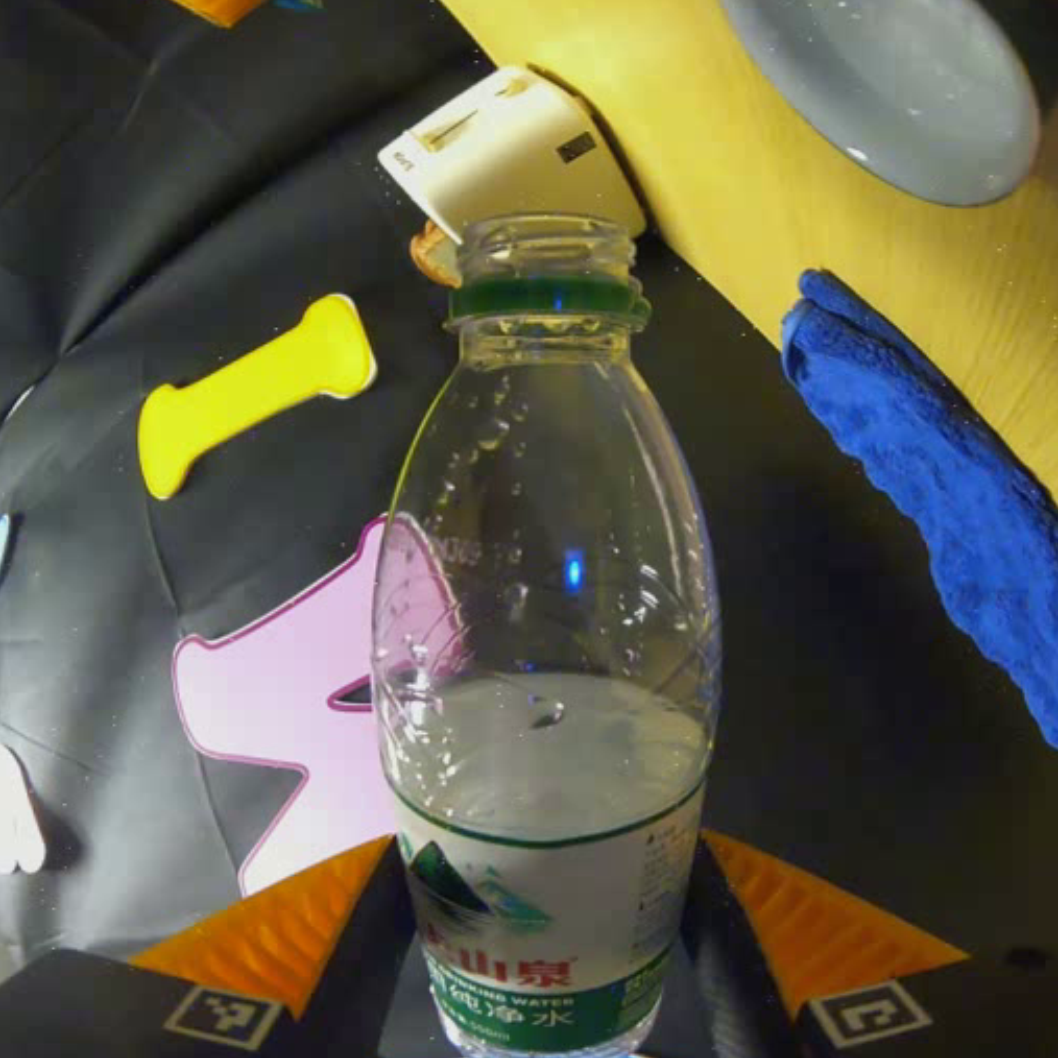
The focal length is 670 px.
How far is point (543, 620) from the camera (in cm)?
9.6
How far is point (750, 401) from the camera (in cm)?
42.8
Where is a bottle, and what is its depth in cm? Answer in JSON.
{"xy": [541, 602], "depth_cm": 9.6}
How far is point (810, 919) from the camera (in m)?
0.093
